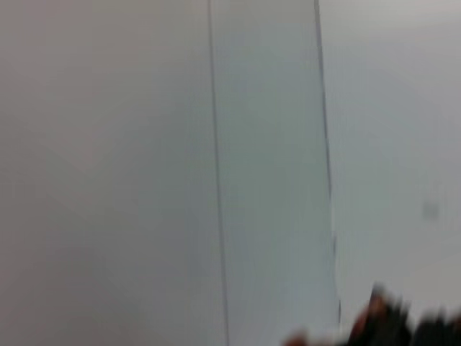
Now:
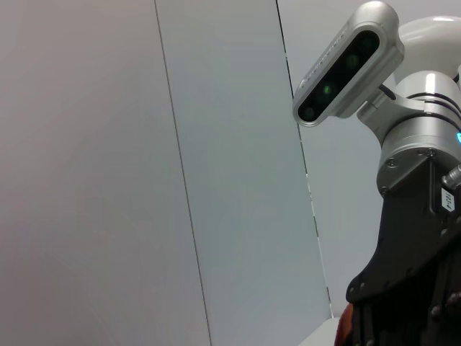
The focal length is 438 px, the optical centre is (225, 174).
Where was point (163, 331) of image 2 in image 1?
[183, 328]
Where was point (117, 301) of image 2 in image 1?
[147, 293]
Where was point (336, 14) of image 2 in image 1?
[376, 53]
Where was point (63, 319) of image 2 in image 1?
[101, 302]
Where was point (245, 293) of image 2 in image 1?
[260, 305]
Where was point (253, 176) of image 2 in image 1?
[279, 196]
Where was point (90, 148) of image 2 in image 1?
[141, 153]
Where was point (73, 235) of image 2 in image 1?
[118, 228]
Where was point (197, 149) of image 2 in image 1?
[232, 164]
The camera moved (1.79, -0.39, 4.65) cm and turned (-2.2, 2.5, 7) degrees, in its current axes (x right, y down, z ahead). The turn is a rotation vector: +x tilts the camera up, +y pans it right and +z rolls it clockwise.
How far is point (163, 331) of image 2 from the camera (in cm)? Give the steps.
In image 1: (183, 328)
Lens distortion: small
Without the rotation = (183, 328) rotated by (2.2, -2.5, -7) degrees = (182, 315)
Shift in x = 182 - 163 = 19 px
Pixels from centre = 182 - 225 = -43 px
Depth = (focal length * move right - pixels from centre * move ahead) / shift = (438 * 1.79 - (-43) * 4.65) / 19 = (784.02 - (-199.95)) / 19 = 983.97 / 19 = 51.8 cm
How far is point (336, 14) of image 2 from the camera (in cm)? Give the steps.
In image 1: (376, 53)
Lens distortion: small
Without the rotation = (376, 53) rotated by (2.2, -2.5, -7) degrees = (340, 20)
Shift in y = 20 - 14 = 6 px, too small to triangulate
Estimated depth ≈ 89.3 cm
